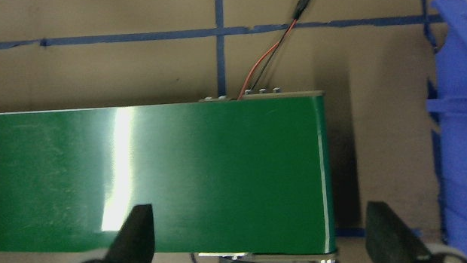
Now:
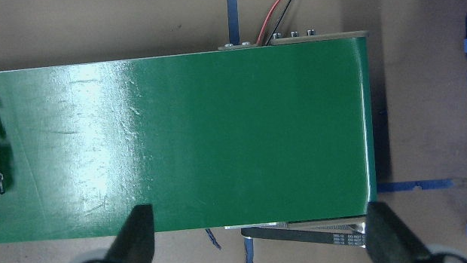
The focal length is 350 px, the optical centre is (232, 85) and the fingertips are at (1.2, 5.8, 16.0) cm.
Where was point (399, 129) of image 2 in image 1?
[368, 179]
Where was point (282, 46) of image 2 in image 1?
[251, 101]
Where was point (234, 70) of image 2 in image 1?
[212, 119]
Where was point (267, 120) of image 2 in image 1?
[239, 162]
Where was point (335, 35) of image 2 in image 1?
[297, 93]
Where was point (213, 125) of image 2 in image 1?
[194, 164]
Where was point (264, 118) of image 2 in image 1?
[236, 161]
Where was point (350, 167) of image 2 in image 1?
[310, 210]
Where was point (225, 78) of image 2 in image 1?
[204, 125]
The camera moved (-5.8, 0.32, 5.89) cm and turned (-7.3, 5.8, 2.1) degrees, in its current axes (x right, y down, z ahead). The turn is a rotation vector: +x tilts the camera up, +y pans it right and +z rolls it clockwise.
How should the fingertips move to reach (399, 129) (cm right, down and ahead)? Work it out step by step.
In image 1: (368, 179)
Lens distortion: small
Corrected for the turn = (368, 179) rotated by (7.3, -5.8, -2.1) degrees = (328, 126)
Parallax in x = 328 - 399 = -71 px
Pixels from centre = 328 - 232 = 96 px
Depth = (focal length * move right - pixels from centre * move ahead) / parallax = (350 * (-5.8) - 96 * 5.89) / (-71) = (-2030 - 565.44) / (-71) = -2595.44 / (-71) = 36.6 cm
Right of the camera = (x - centre x) * depth / focal length = (399 - 232) * 36.6 / 350 = 17.5 cm
Down from the camera = (y - centre y) * depth / focal length = (129 - 85) * 36.6 / 350 = 4.6 cm
Offset = (right, down, depth) - fingertips = (17.5, 4.6, 36.6) - (1.2, 5.8, 16.0) = (16.3, -1.2, 20.6) cm
Is that point where the fingertips would close? no
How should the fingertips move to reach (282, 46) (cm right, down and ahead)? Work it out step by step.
In image 1: (251, 101)
Lens distortion: small
Corrected for the turn = (251, 101) rotated by (7.3, -5.8, -2.1) degrees = (215, 56)
Parallax in x = 215 - 282 = -67 px
Pixels from centre = 215 - 232 = -17 px
Depth = (focal length * move right - pixels from centre * move ahead) / parallax = (350 * (-5.8) - (-17) * 5.89) / (-67) = (-2030 - (-100.13)) / (-67) = -1929.87 / (-67) = 28.8 cm
Right of the camera = (x - centre x) * depth / focal length = (282 - 232) * 28.8 / 350 = 4.1 cm
Down from the camera = (y - centre y) * depth / focal length = (46 - 85) * 28.8 / 350 = -3.2 cm
Offset = (right, down, depth) - fingertips = (4.1, -3.2, 28.8) - (1.2, 5.8, 16.0) = (2.9, -9.0, 12.8) cm
Is that point where the fingertips would close? no
